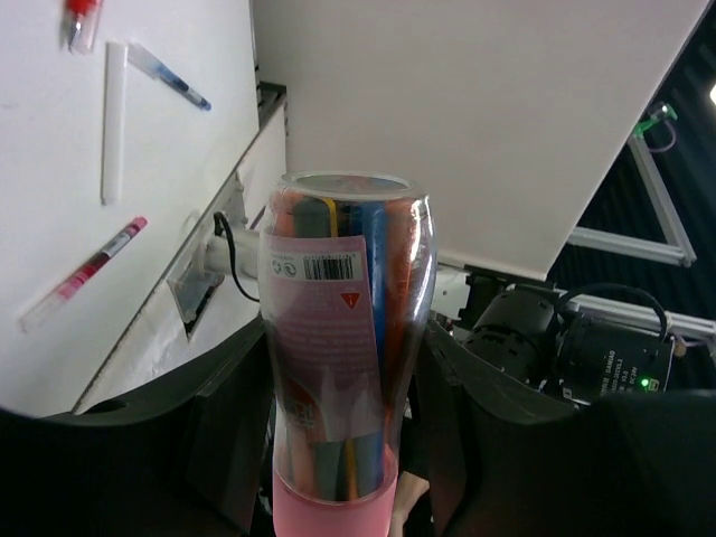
Prompt: Which one is closer to the lens, the spot at (x=152, y=397) or the spot at (x=655, y=135), in this image?
Response: the spot at (x=152, y=397)

Prompt: Which one is closer to the lens, the spot at (x=241, y=393) or the spot at (x=283, y=457), in this image?
Response: the spot at (x=241, y=393)

Prompt: Which one is closer to the lens, the spot at (x=235, y=253) or the spot at (x=467, y=367), in this image?
Response: the spot at (x=467, y=367)

Prompt: what is distance of the spot at (x=294, y=260) to the camera
Measure in m.
Response: 0.108 metres

Prompt: Estimate the true distance between the spot at (x=235, y=253) and the spot at (x=152, y=397). Measure in m.
Response: 0.492 metres

